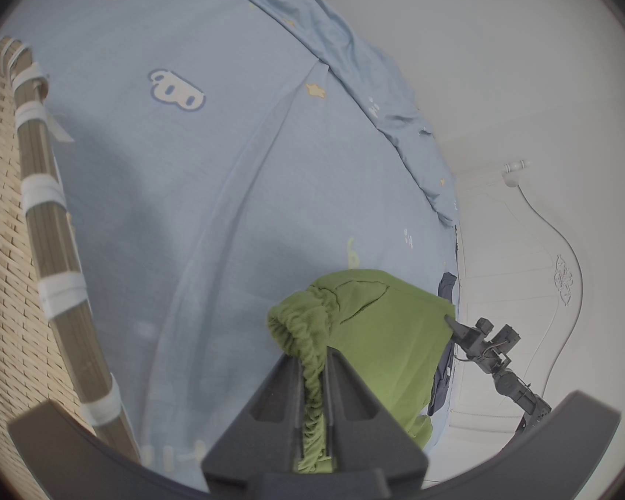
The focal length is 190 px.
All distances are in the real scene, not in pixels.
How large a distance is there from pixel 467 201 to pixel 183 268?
1.35 m

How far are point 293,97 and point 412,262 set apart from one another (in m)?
0.34

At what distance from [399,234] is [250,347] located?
0.30 m

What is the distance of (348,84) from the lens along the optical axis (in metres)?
0.29

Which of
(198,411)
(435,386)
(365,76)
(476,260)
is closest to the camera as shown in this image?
(198,411)

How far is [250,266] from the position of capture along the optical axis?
127 mm

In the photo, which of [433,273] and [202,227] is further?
[433,273]

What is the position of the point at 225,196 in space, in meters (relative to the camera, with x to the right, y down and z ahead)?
(-0.059, -0.036, 0.120)

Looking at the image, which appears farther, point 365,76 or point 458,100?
point 458,100

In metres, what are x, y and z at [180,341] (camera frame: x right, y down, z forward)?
(-0.073, 0.051, 0.087)

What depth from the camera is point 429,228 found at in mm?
503

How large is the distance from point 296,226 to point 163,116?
133mm

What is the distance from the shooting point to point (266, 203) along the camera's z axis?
0.14 metres

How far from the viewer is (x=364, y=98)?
12.23 inches

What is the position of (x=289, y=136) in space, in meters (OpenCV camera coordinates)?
(-0.023, -0.112, 0.172)

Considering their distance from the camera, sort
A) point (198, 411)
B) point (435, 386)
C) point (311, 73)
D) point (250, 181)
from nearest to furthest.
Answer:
point (198, 411), point (250, 181), point (311, 73), point (435, 386)

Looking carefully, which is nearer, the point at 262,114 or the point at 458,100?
the point at 262,114

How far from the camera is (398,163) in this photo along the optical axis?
400mm

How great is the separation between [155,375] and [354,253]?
0.20m

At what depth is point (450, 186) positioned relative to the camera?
0.62m

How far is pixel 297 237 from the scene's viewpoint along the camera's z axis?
16.1 cm

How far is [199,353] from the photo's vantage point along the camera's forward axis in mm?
93

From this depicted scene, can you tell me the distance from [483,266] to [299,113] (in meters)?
1.08
